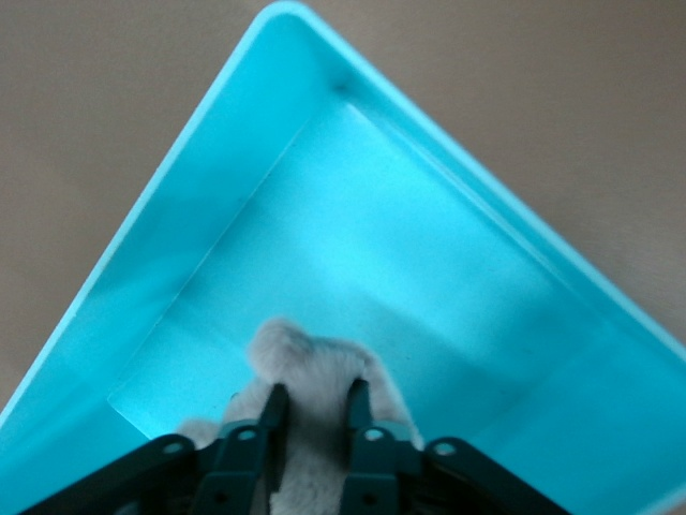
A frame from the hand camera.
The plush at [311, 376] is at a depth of 15.7 centimetres.
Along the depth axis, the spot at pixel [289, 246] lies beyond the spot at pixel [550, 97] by 4.4 centimetres.
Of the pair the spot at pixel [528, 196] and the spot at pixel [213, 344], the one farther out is the spot at pixel [213, 344].
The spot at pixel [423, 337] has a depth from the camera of 27.1 centimetres.
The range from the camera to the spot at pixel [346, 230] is 26.1 centimetres.
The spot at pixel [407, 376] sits 28.0 centimetres from the camera.
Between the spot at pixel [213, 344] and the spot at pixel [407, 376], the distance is 13.8 centimetres.
